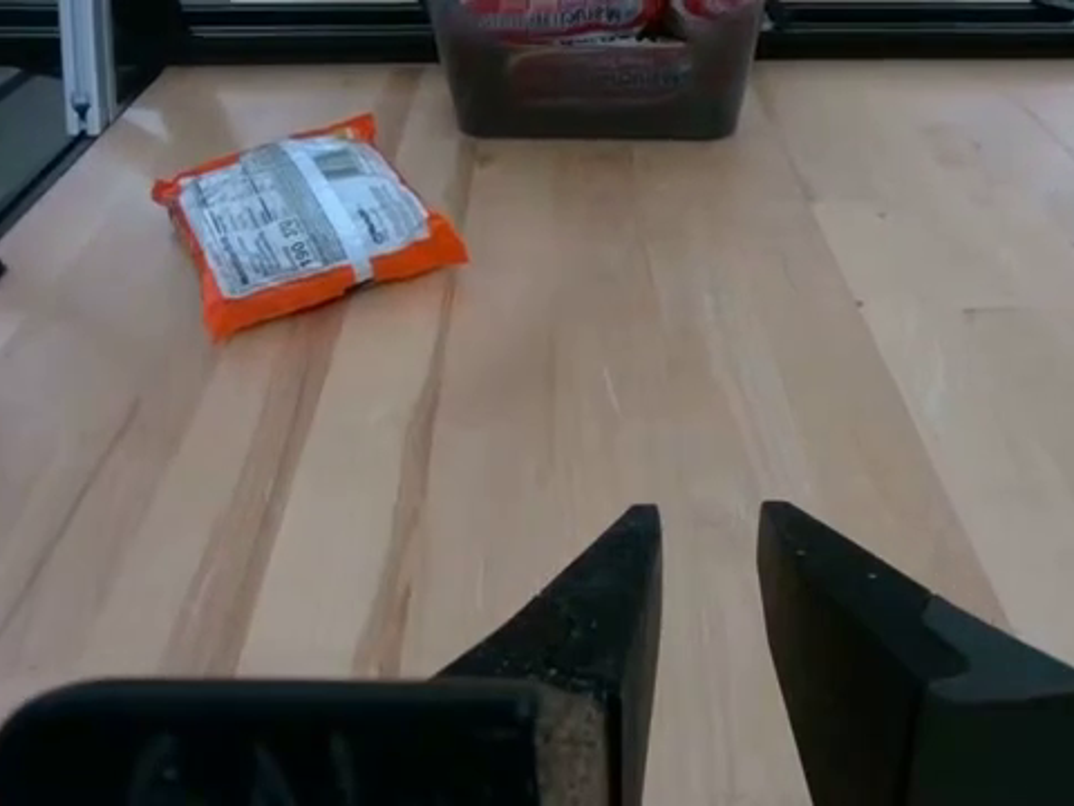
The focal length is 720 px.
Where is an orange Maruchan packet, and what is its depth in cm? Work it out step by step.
Location: (303, 220)
Endpoints: (193, 257), (408, 189)
Span in pixels = sqrt((408 - 193)^2 + (257 - 189)^2) = 225 px
True span: about 9.6 cm
Distance = focal length * true span / span in pixels = 720 * 9.6 / 225 = 30.7 cm
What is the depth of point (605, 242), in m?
0.36
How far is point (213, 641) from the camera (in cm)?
21.1
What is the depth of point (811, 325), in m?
0.32
